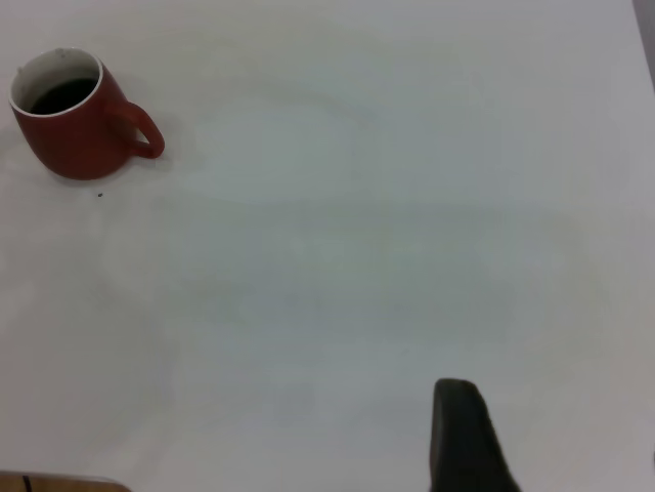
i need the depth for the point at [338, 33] Approximately 67.2 cm.
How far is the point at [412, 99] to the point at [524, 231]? 17.6 cm
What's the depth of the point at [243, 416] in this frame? About 47.0 cm from the camera.
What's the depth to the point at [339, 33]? That's 67.2 cm.
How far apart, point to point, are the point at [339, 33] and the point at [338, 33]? That's roughly 0.1 cm.
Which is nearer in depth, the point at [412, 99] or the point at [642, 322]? Closer: the point at [642, 322]
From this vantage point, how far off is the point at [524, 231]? That's 54.8 cm.
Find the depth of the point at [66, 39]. Its depth is about 67.0 cm.
